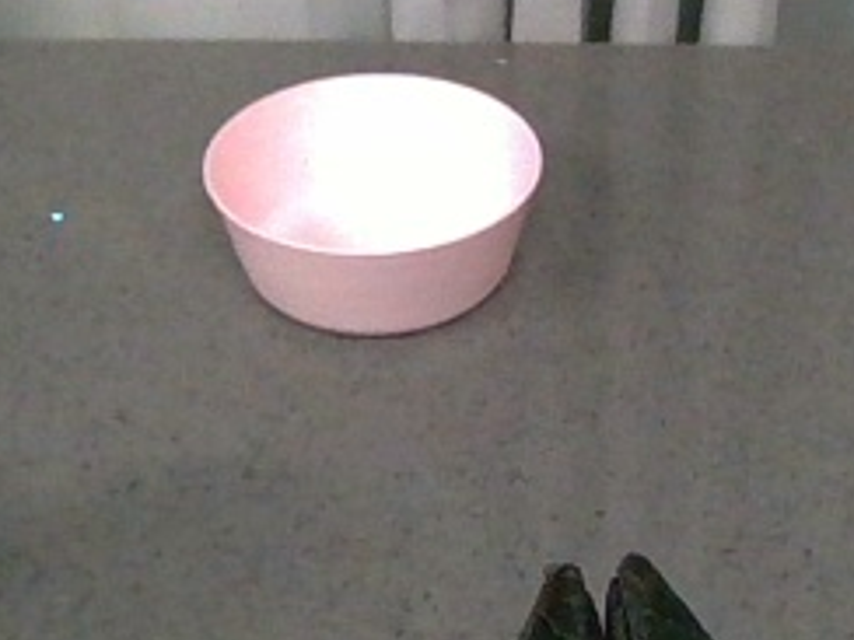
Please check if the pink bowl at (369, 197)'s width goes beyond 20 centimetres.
No
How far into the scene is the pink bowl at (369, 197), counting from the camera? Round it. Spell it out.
Fifty-five centimetres
